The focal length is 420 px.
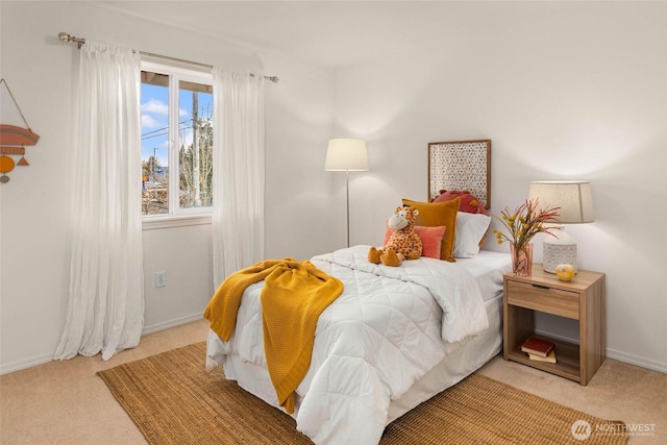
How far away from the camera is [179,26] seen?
3398 mm

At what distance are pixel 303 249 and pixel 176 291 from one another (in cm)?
143

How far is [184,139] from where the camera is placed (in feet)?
12.1

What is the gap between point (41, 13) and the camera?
2.75 meters

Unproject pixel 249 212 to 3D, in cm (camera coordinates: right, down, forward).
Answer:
(-78, -10, 389)

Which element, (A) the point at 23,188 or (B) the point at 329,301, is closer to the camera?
(B) the point at 329,301

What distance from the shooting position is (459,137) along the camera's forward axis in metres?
3.66

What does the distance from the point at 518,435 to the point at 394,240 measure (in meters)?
1.36

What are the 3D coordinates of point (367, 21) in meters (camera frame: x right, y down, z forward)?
(0.26, -1.57, 3.29)

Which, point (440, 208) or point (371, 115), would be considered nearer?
point (440, 208)

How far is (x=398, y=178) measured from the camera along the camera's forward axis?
13.7 feet

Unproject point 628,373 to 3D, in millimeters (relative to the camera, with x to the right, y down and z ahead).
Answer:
(1896, 970, 2697)

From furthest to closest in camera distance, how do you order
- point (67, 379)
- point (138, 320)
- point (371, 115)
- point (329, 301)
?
point (371, 115)
point (138, 320)
point (67, 379)
point (329, 301)

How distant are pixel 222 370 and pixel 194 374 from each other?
0.18 meters

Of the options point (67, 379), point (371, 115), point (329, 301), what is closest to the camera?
point (329, 301)

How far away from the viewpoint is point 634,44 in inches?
107

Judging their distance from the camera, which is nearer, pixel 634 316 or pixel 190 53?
pixel 634 316

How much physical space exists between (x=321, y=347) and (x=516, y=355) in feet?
5.35

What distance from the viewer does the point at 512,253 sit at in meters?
2.88

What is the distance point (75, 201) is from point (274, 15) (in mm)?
1977

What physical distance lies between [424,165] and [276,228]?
5.20 ft

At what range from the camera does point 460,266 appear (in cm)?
274

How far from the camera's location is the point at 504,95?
3.34m
